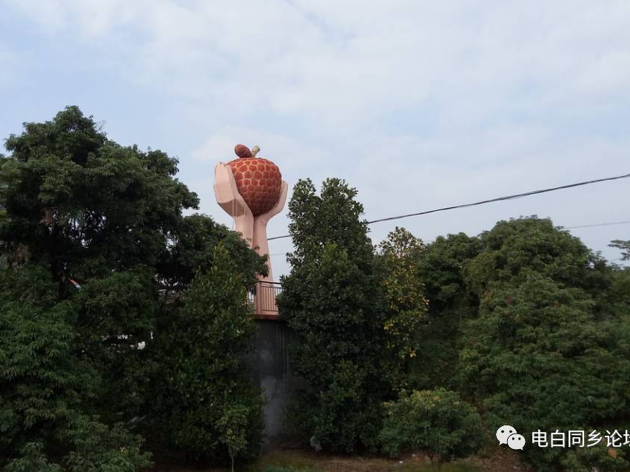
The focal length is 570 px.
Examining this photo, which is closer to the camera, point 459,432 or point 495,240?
point 459,432

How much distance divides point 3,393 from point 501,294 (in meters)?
8.18

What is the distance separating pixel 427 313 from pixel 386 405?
16.9 ft

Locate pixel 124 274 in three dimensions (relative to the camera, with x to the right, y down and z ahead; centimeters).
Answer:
(-282, 58, 829)

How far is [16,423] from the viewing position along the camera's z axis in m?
6.63

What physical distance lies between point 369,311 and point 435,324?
4.13 meters

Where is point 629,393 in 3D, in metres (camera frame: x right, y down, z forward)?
(4.68, 2.35, 8.63)

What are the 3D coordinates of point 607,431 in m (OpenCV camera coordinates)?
(4.36, 2.92, 8.64)

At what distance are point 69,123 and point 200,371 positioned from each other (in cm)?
442

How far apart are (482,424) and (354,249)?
12.8ft

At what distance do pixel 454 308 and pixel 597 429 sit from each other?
237 inches

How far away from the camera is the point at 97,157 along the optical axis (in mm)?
8331

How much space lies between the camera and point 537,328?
31.8 feet

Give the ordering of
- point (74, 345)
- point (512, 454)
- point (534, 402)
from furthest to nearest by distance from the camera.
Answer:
point (512, 454)
point (534, 402)
point (74, 345)

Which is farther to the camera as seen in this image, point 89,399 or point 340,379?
point 340,379

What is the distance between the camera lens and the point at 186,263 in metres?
10.2

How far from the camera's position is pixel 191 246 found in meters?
10.4

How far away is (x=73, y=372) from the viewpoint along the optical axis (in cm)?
731

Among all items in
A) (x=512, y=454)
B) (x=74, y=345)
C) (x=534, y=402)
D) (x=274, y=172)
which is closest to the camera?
(x=74, y=345)

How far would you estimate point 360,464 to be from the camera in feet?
33.3

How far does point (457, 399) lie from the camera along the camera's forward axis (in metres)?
8.25

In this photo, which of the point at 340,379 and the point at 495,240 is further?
the point at 495,240

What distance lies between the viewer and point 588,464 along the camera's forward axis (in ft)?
28.0
